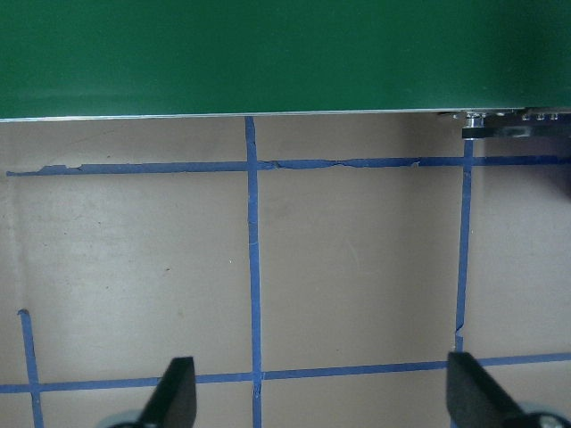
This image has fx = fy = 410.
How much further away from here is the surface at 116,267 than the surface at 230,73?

Around 8.7 centimetres.

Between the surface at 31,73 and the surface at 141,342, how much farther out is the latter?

Around 11.4 centimetres.

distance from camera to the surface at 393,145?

Around 44.8 centimetres.

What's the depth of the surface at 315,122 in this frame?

Around 43.8 centimetres.

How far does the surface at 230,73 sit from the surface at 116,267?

Around 24.0 centimetres.

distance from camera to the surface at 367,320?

Around 47.6 centimetres.

